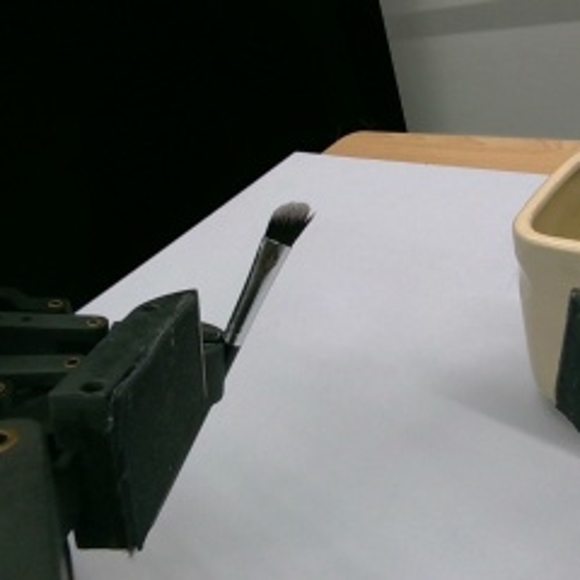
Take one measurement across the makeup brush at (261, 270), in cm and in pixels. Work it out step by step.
Real span ≈ 5.4 cm
Endpoints: (224, 338), (299, 203)
Span in pixels = √((299 − 224)² + (338 − 203)²) = 154 px
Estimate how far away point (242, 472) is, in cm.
29.9
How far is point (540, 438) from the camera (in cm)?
25.7
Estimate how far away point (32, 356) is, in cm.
16.6
